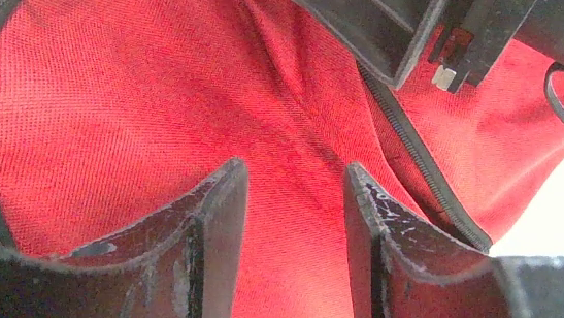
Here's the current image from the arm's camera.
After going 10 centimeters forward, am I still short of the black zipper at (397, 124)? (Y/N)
N.
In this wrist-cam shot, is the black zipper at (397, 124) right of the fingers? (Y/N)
Y.
